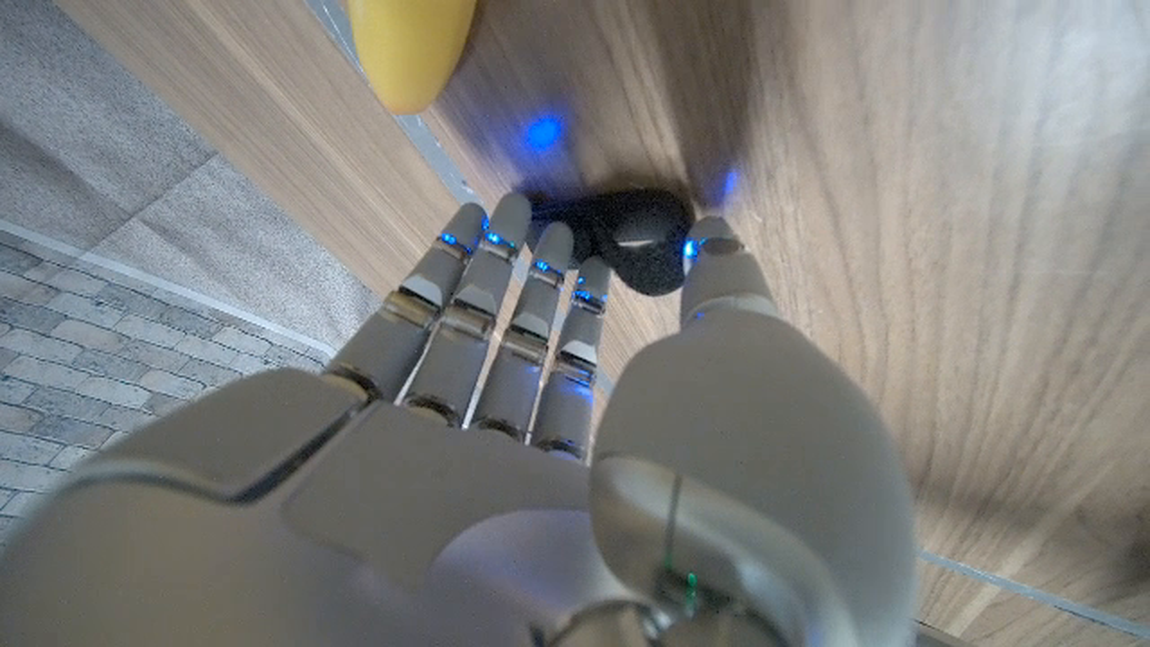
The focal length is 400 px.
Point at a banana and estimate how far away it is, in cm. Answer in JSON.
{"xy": [412, 44], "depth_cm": 11.8}
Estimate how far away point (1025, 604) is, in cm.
27.6
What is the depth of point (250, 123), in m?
0.268
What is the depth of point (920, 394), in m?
0.169
